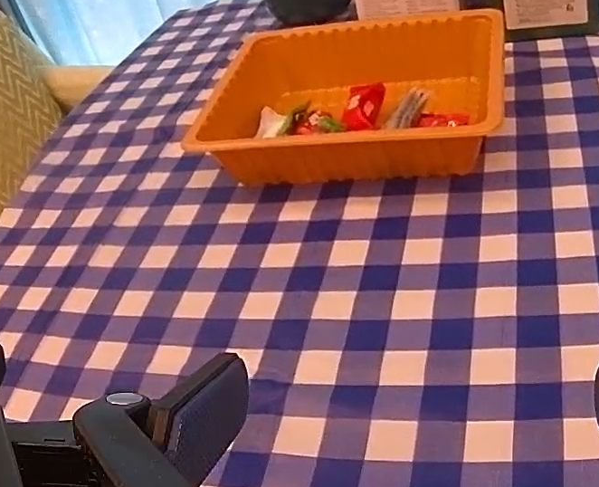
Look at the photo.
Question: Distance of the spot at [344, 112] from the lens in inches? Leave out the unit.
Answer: 24.9

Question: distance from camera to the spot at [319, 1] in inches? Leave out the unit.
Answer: 34.2

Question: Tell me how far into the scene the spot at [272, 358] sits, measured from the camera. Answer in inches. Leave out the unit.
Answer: 18.0

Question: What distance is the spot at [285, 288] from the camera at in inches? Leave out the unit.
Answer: 19.9

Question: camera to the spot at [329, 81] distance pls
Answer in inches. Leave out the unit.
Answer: 28.1

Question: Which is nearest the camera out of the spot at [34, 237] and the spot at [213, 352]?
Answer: spot at [213, 352]

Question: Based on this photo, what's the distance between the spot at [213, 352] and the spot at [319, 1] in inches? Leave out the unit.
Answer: 22.3

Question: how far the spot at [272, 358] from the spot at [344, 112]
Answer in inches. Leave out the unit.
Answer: 10.7

